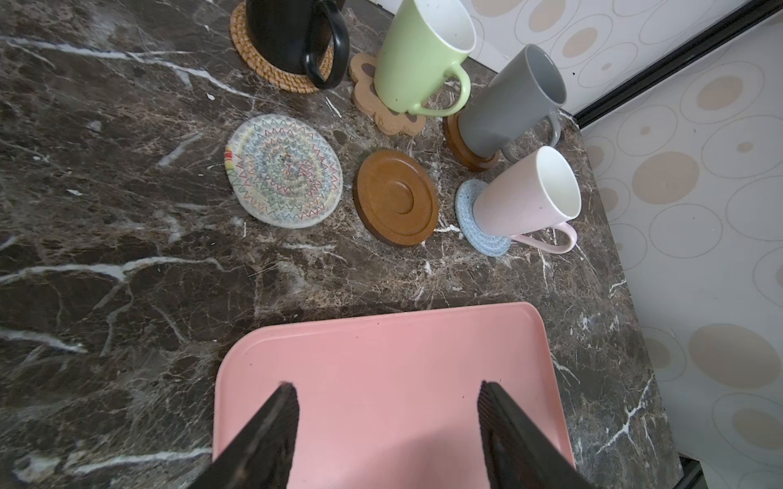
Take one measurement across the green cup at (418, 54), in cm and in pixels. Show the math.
Actual span: about 9.2 cm
Edges: (381, 50), (464, 60)
Span in the image = sqrt((464 - 381)^2 + (60 - 50)^2) = 84 px
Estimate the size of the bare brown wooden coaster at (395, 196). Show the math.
Actual span: about 10.7 cm
Edges: (373, 153), (418, 243)
Span in the image = sqrt((418 - 373)^2 + (243 - 153)^2) = 101 px
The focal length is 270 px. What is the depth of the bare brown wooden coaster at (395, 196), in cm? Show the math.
Depth = focal length * actual span / span in the image = 270 * 10.7 / 101 = 28.6 cm
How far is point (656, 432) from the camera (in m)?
0.474
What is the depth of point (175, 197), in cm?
21.1
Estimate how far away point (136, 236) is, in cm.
19.3
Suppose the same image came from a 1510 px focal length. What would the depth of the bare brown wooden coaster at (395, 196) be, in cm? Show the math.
Depth = focal length * actual span / span in the image = 1510 * 10.7 / 101 = 160.0 cm
